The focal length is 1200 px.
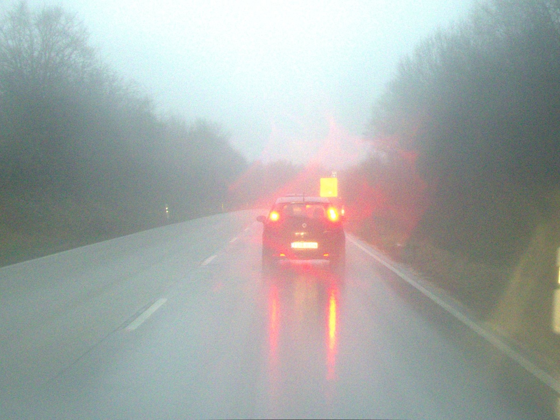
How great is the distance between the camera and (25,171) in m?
48.1

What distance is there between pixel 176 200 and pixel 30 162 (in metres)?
16.0

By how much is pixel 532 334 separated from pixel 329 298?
1045 cm

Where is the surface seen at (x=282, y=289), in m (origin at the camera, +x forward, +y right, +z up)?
(22.78, 0.04, -1.51)

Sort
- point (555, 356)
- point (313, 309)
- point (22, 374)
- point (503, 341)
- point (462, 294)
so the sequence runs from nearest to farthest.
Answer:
point (22, 374) → point (555, 356) → point (503, 341) → point (462, 294) → point (313, 309)

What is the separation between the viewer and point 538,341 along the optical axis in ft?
41.1

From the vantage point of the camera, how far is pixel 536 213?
12922 millimetres

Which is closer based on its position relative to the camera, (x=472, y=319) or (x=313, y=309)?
(x=472, y=319)

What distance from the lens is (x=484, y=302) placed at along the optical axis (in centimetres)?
1714

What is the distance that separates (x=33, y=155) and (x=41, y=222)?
556 cm

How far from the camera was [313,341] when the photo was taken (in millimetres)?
22858

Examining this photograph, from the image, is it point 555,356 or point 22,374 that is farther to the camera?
point 555,356

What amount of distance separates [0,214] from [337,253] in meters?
17.4

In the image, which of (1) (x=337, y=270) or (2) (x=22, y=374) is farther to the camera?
(1) (x=337, y=270)

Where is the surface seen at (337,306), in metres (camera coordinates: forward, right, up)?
(22.88, 1.11, -1.82)

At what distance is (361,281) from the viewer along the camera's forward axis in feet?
74.9

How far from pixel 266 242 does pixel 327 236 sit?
3.84 ft

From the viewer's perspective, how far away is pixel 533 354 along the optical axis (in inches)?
458

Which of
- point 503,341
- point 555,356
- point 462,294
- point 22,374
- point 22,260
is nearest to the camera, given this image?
point 22,374

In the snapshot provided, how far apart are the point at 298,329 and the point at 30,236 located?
51.5 feet

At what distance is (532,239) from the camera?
1294 centimetres

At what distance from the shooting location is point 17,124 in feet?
157

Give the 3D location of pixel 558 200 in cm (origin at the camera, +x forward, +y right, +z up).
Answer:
(1277, 297, 10)
